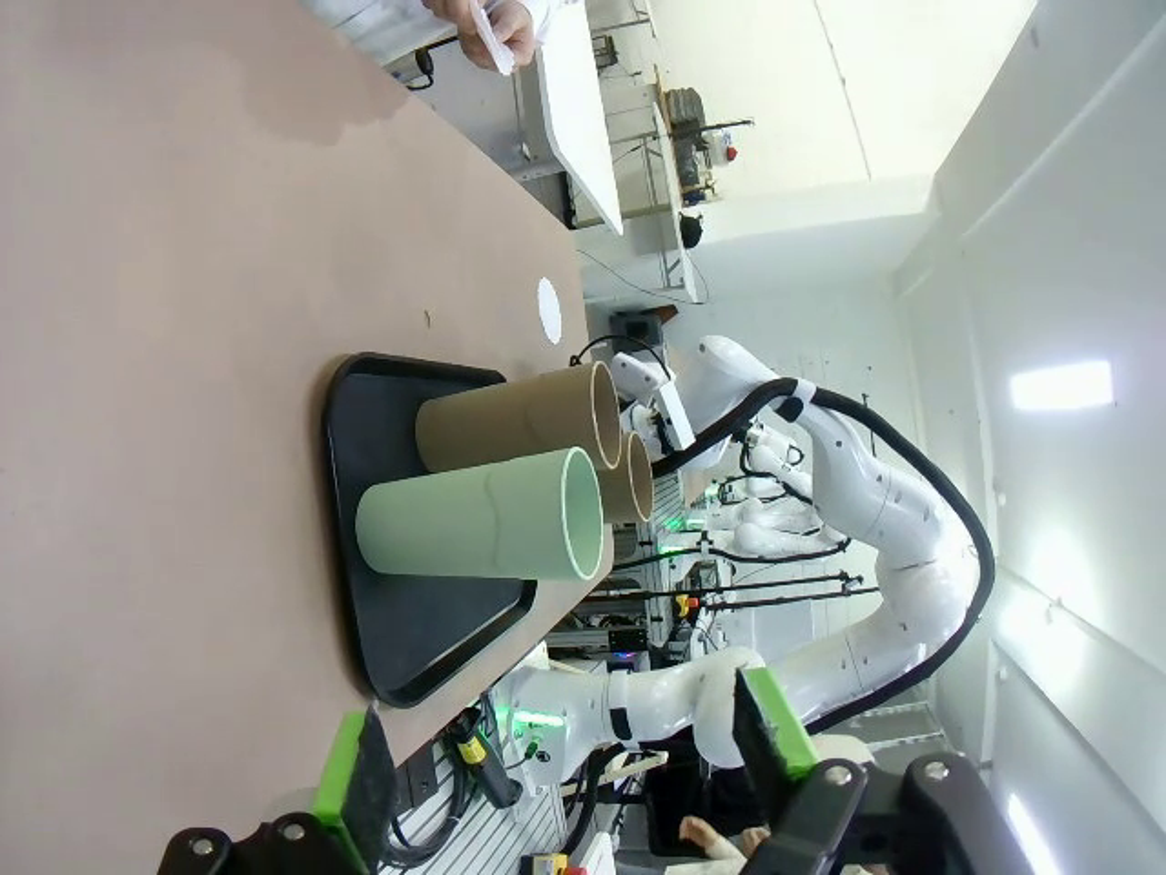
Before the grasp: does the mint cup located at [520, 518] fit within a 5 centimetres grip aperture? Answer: No
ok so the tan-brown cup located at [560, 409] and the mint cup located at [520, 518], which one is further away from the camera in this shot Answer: Looks like the tan-brown cup.
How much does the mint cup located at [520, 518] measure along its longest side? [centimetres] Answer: I make the mint cup located at [520, 518] about 16.8 centimetres.
